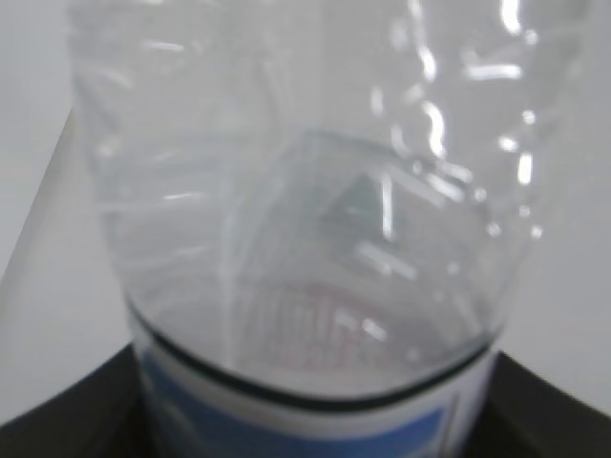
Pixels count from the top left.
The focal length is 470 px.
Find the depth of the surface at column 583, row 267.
Seen from the camera, the surface at column 583, row 267 lies at a depth of 13.1 inches.
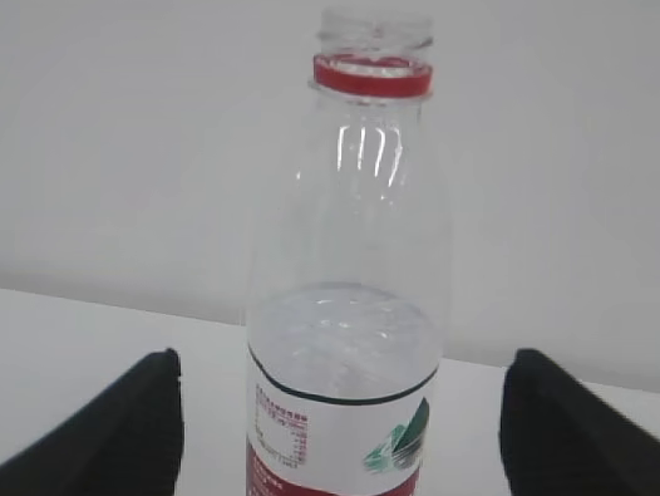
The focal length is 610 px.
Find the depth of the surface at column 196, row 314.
Seen from the camera, the surface at column 196, row 314 lies at a depth of 17.3 inches.
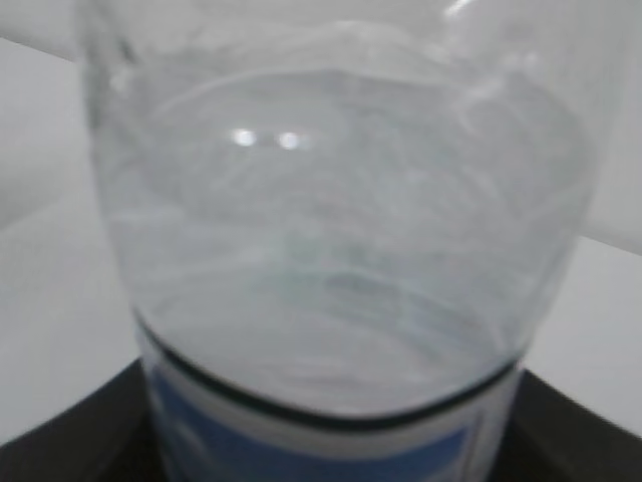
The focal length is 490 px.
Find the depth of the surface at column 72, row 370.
Seen from the camera, the surface at column 72, row 370 lies at a depth of 10.1 inches.
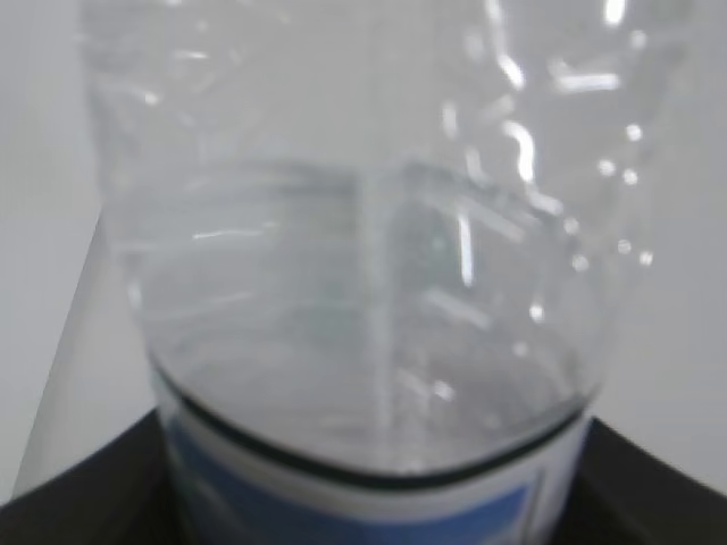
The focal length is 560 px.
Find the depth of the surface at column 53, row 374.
Seen from the camera, the surface at column 53, row 374 lies at a depth of 17.0 inches.
